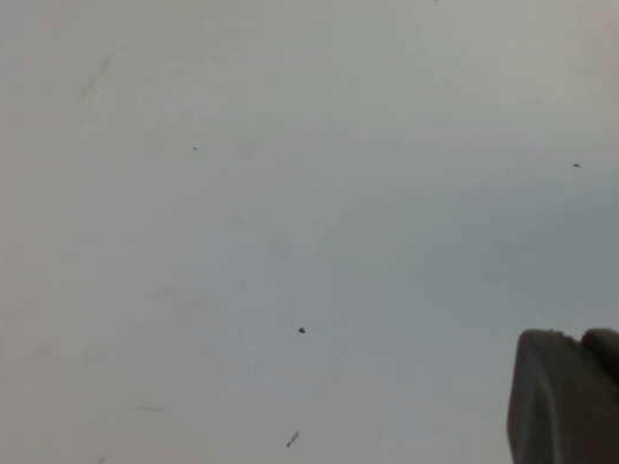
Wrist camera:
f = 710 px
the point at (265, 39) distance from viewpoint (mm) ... 479
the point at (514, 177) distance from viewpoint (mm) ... 385
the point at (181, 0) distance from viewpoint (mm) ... 510
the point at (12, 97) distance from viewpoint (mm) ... 446
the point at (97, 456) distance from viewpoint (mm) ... 287
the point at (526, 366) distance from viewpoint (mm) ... 107
